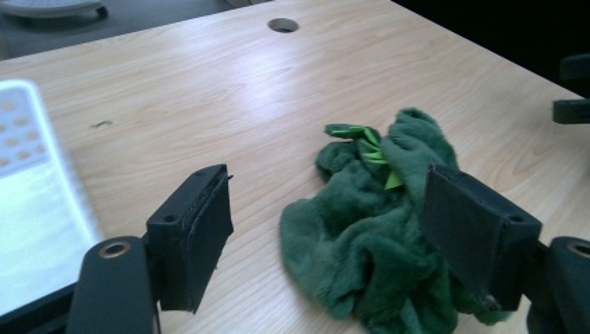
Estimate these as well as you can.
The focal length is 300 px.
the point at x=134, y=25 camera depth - 151.5 centimeters
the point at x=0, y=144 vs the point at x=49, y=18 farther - The point at x=49, y=18
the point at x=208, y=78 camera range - 37.0 centimeters
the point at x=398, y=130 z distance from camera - 21.9 centimeters
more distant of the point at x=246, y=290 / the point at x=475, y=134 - The point at x=475, y=134
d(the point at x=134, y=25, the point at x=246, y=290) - 171.4 centimeters
